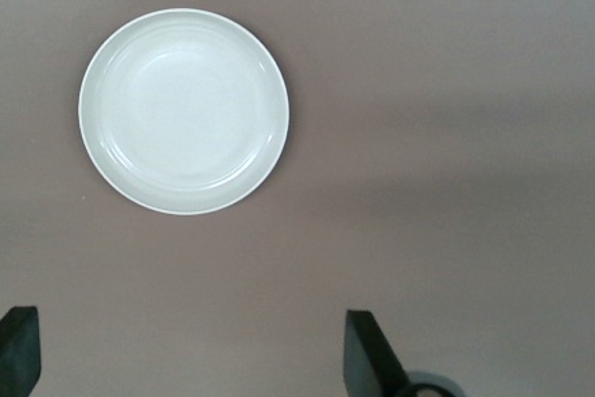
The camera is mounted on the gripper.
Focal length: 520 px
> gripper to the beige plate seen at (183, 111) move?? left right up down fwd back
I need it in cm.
3.2 centimetres left, 4.0 centimetres up, 35.5 centimetres forward
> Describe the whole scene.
A round, pale plate sits on a plain brownish-grey surface, with nothing on it. Two dark gripper fingers reach in from the bottom edge, and the rest of the surface is bare apart from some faint shadows.
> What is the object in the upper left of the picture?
It is a round, pale plate.
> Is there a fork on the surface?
No, there isn't.
